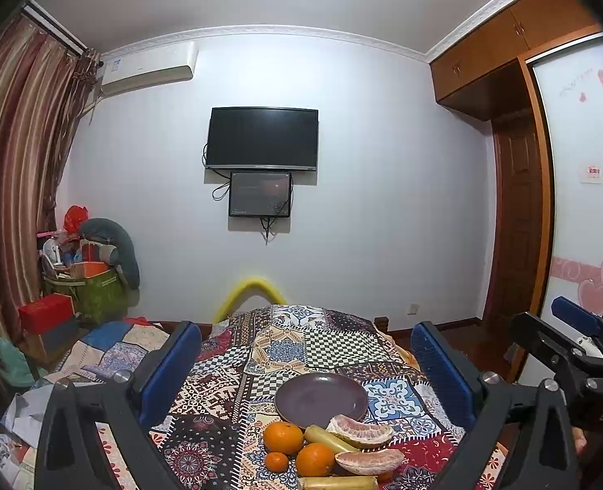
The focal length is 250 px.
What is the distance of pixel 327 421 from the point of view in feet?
1.289

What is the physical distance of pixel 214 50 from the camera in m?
1.437

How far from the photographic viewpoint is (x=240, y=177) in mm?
1524

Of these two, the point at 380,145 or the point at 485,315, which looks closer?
the point at 380,145

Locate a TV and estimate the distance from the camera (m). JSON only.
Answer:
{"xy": [262, 138], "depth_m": 1.518}

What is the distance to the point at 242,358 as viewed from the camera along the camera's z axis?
0.604 metres

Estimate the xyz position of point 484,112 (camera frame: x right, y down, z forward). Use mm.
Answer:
(1629, -1204, 1582)

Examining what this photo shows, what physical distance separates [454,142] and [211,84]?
200.8cm

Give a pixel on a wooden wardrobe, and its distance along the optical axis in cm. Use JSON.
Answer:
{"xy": [515, 216], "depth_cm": 156.0}

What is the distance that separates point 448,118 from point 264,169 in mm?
1648

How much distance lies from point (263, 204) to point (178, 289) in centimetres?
85.4

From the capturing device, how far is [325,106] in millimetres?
1603

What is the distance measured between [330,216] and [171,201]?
3.605 feet

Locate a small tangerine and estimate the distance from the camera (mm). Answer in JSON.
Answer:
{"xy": [276, 461], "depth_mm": 271}

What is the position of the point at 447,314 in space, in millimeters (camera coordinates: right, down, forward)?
(1335, 625, 1966)

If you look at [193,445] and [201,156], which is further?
[201,156]

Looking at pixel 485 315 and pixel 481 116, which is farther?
pixel 485 315

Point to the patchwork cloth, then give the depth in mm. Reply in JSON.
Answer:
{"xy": [331, 348], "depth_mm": 740}

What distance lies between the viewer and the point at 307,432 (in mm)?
334

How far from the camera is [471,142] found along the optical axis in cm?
178.1

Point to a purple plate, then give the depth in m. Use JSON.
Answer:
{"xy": [321, 398], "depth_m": 0.465}

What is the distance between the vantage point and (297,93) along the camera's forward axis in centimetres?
156.9
